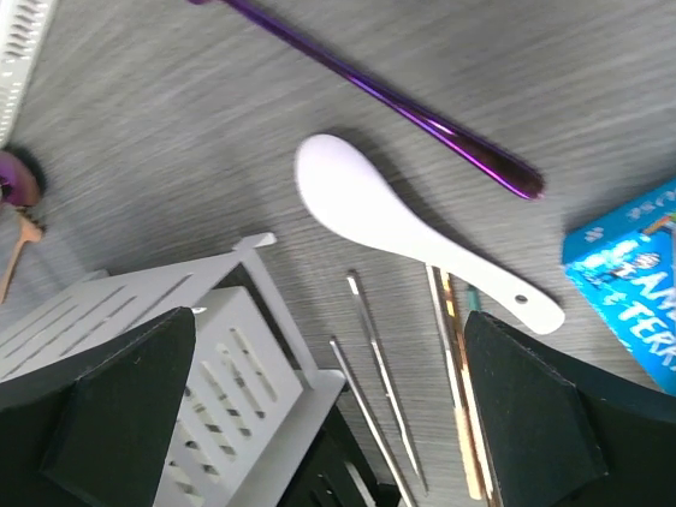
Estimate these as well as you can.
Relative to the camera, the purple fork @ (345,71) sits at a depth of 18.6 cm.
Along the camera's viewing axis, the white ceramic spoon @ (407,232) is 20.2 cm out.
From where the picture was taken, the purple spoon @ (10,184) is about 32.4 cm away.
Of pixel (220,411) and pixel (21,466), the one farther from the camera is pixel (220,411).
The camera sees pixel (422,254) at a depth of 20.7 cm.
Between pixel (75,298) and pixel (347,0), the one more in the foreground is pixel (347,0).
